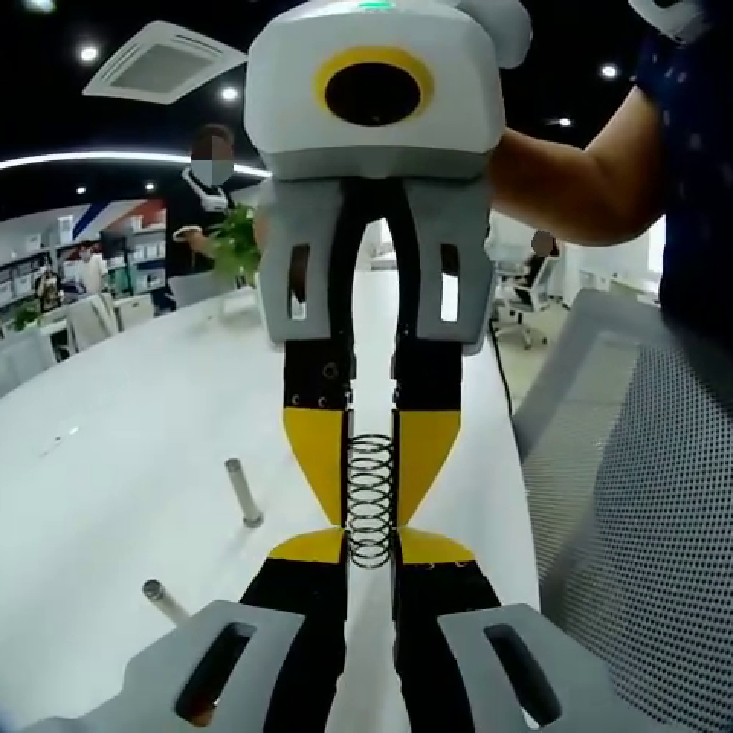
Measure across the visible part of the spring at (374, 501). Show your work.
Actual size ≈ 1.5 cm
Edges: (348, 500), (391, 502)
Size in pixels = √((391 - 348)² + (502 - 500)²) = 43 px
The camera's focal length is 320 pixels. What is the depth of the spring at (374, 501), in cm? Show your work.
Distance from the camera = focal length × actual size / size in pixels = 320 × 1.5 / 43 = 11.2 cm
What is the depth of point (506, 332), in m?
3.441
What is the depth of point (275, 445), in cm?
30.9
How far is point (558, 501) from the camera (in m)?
0.242
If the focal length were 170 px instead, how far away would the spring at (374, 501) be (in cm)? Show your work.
Distance from the camera = focal length × actual size / size in pixels = 170 × 1.5 / 43 = 5.9 cm
